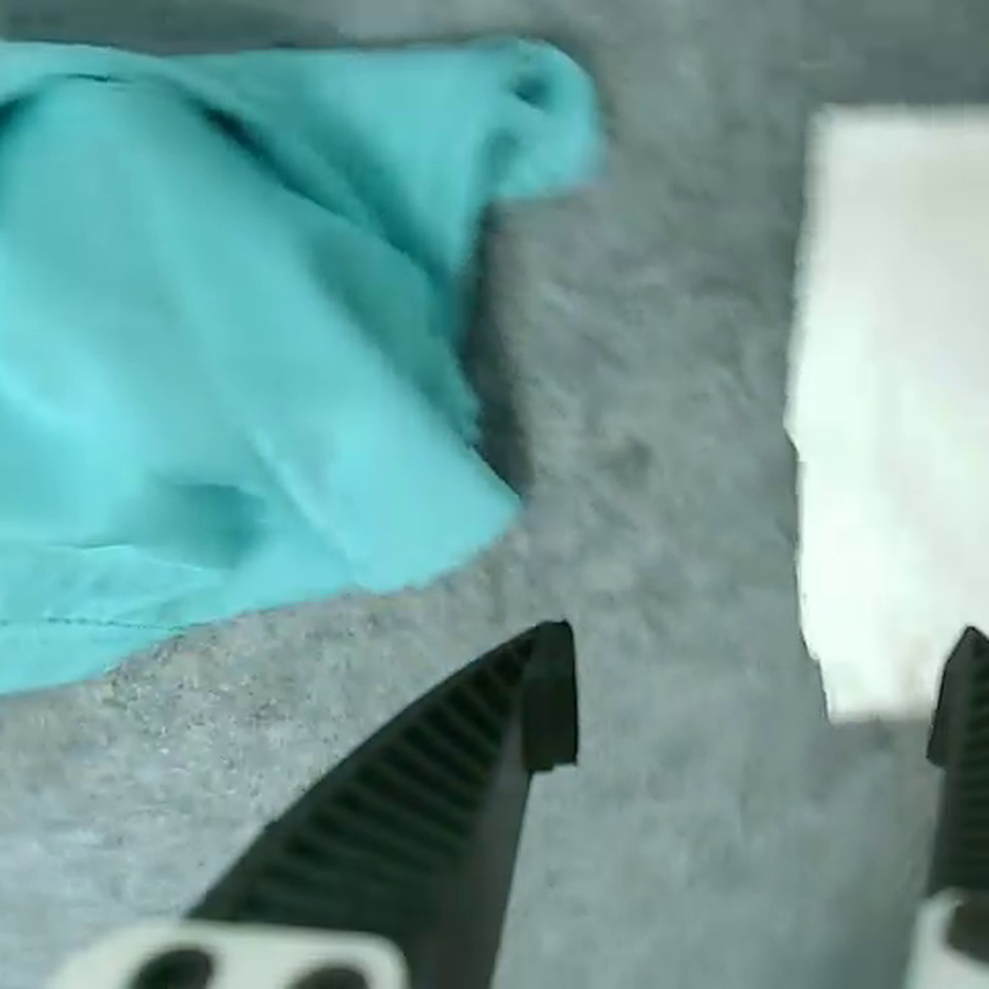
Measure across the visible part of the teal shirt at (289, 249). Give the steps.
True size ≈ 12.3 cm
Edges: (289, 50), (289, 602)
Apparent size = 602 - 50 = 552 px
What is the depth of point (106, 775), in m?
0.253
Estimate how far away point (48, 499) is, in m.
0.192
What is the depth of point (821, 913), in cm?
25.7
